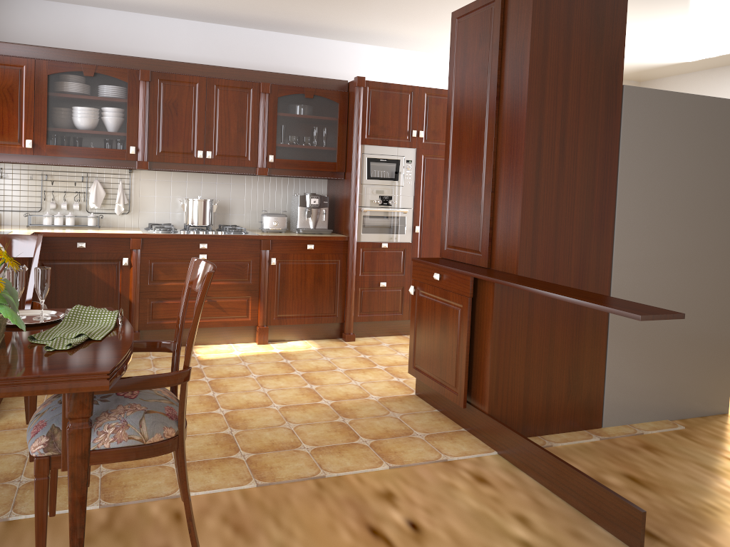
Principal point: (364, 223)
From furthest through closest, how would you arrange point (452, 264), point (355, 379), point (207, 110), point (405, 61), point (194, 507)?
point (405, 61) → point (207, 110) → point (355, 379) → point (452, 264) → point (194, 507)

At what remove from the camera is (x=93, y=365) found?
4.50 ft

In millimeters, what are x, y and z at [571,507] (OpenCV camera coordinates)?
(787, 1085, 2402)

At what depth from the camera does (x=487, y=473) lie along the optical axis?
267 cm

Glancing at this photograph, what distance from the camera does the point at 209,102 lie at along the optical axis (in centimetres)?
457

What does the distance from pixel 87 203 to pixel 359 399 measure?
2.64m

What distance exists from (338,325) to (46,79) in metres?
2.70

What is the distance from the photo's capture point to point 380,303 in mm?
5039

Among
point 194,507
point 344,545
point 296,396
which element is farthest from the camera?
point 296,396

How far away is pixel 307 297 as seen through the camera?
4.81 m

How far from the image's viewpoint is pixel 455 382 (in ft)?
10.3

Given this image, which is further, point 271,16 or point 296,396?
point 271,16

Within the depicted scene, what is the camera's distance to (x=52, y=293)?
4.15 m

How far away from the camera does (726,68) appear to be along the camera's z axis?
571cm

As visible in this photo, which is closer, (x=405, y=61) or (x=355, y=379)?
(x=355, y=379)

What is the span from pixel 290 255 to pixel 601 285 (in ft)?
7.70

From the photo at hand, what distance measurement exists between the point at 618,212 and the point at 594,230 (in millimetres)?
172

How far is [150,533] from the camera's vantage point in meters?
2.10

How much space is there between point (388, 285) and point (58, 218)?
252cm

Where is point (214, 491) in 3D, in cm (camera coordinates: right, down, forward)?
(-57, 102, 240)

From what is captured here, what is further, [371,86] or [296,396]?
[371,86]

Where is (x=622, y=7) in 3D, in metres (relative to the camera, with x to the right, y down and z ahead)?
(1.27, -1.07, 3.12)

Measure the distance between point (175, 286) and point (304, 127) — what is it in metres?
1.53
